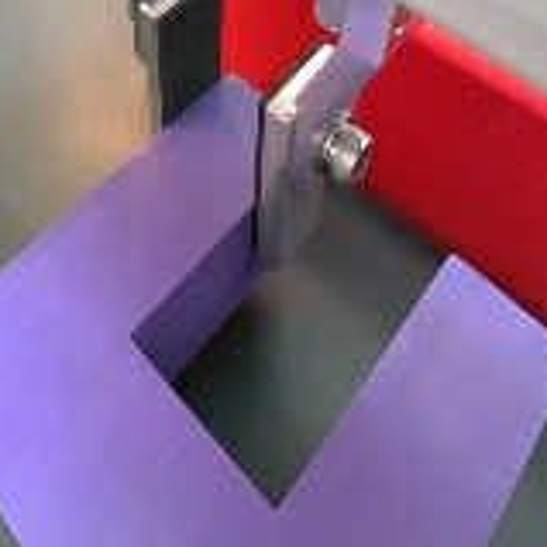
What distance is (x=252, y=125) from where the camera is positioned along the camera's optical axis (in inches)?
6.06

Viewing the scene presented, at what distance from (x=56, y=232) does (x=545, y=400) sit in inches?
4.58

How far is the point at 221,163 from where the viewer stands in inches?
5.76

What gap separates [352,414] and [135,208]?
0.215 feet

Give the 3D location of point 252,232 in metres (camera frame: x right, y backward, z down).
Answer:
(-0.006, -0.148, -0.008)

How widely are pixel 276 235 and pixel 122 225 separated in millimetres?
40

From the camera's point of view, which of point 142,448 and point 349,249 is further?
point 349,249

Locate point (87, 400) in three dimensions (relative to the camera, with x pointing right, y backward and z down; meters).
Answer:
(-0.039, -0.109, 0.020)

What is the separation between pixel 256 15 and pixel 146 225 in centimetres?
8.8

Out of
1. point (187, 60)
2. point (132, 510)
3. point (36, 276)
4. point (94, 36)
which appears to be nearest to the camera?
point (132, 510)

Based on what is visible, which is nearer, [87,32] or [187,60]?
[187,60]

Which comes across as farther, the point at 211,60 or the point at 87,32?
the point at 87,32

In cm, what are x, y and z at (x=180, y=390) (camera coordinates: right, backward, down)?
(-2.7, -15.5, 2.6)

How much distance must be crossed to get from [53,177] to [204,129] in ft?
0.23

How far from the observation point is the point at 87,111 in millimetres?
208

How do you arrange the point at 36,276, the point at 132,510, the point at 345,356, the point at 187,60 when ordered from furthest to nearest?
the point at 345,356
the point at 187,60
the point at 36,276
the point at 132,510

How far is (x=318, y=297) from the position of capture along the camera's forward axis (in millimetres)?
178

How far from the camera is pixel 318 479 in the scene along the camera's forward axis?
10.7cm

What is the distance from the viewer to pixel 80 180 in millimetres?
190

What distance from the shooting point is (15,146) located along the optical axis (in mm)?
195

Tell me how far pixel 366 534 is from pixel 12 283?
8.8 centimetres

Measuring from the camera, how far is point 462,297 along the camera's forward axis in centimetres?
13.4

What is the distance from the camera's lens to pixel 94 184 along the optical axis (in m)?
0.19
